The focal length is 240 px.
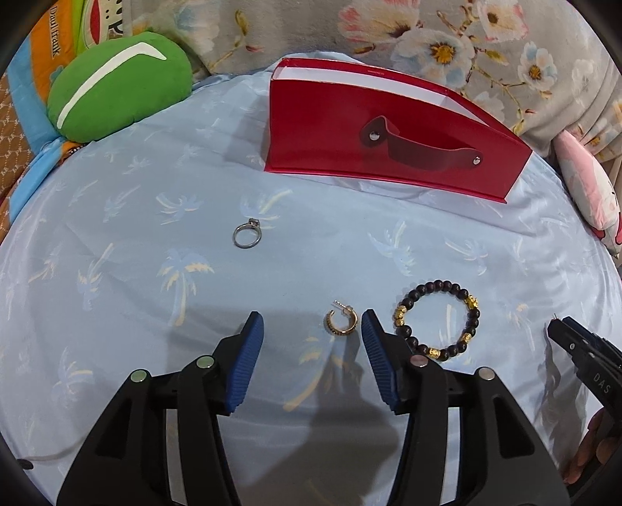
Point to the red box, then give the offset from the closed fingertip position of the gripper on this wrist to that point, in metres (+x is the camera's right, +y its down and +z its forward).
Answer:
[388, 143], offset (0.065, -0.125, 0.046)

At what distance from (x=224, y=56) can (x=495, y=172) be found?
60.6 cm

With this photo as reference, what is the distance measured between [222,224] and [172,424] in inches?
5.57

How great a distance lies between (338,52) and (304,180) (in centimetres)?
40.6

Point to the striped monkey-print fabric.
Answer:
(54, 30)

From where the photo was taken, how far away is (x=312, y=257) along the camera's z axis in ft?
0.528

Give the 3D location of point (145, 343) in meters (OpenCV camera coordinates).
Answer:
(-0.098, 0.054, 0.109)

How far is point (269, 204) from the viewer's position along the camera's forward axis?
18.9 cm

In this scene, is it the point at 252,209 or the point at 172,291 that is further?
the point at 252,209

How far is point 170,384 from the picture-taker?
0.217 feet

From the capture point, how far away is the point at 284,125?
0.189m

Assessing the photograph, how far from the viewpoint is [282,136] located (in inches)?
7.77

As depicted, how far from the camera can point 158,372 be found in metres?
0.100

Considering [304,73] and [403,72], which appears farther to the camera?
[403,72]

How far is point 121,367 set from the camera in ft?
0.315

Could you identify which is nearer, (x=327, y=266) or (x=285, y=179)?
(x=327, y=266)

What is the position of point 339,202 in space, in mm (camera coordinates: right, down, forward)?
(24, -42, 198)

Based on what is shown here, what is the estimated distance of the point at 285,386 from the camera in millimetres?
108

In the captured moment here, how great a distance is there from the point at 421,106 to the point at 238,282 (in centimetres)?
20.9
